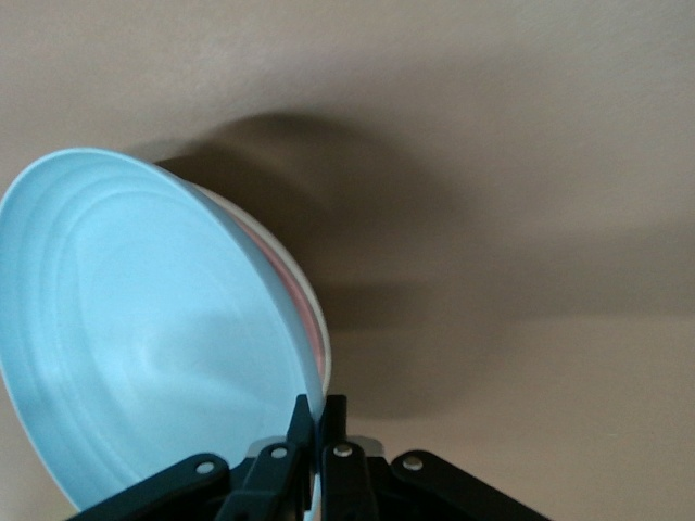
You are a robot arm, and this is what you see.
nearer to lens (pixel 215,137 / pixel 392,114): Pixel 392,114.
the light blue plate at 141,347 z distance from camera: 19.6 cm.
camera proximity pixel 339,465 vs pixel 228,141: Pixel 339,465.
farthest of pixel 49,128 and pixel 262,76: Pixel 49,128.
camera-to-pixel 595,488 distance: 24.6 cm.
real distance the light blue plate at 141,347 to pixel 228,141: 10.9 cm.
